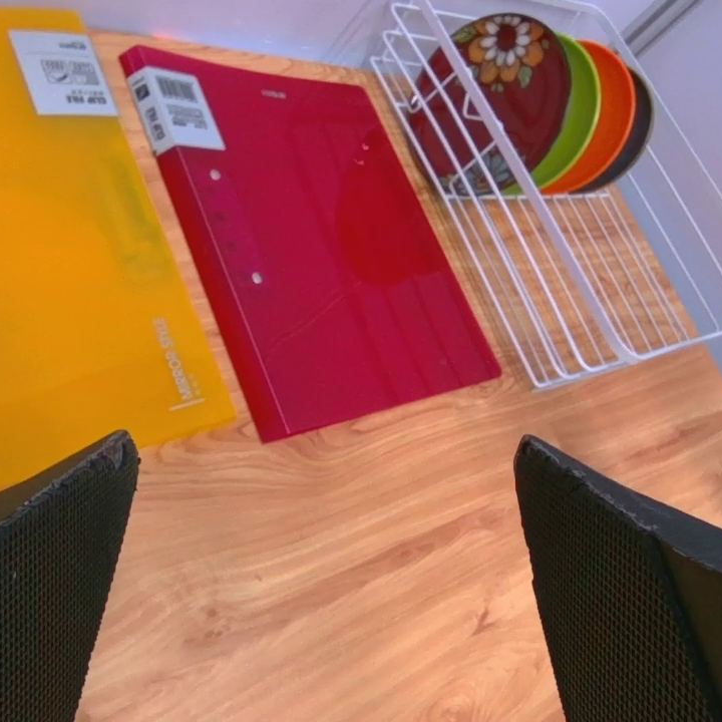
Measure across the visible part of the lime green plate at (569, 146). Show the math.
Actual span ~ 11.1 cm
Opposite edges: (559, 178), (583, 48)
Apparent span = sqrt((583 - 559)**2 + (178 - 48)**2) = 132 px
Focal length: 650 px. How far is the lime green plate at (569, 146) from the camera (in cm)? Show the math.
Distance = focal length * actual span / apparent span = 650 * 11.1 / 132 = 54.7 cm
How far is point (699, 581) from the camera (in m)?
0.075
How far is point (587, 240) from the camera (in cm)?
73.4
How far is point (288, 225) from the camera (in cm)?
49.3
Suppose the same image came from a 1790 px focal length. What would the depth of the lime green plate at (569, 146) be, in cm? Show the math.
Distance = focal length * actual span / apparent span = 1790 * 11.1 / 132 = 150.5 cm
